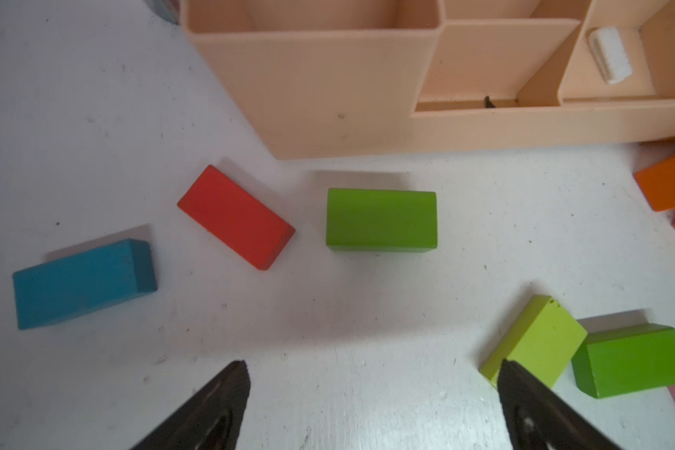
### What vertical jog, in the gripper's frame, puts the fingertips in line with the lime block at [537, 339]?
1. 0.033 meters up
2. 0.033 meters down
2.

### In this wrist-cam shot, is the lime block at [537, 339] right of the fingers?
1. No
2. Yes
2.

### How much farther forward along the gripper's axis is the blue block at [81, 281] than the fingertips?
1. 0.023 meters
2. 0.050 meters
2.

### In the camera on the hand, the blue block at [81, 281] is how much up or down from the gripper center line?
0.002 meters up

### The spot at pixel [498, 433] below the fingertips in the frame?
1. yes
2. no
1.

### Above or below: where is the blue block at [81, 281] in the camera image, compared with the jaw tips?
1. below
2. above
2.

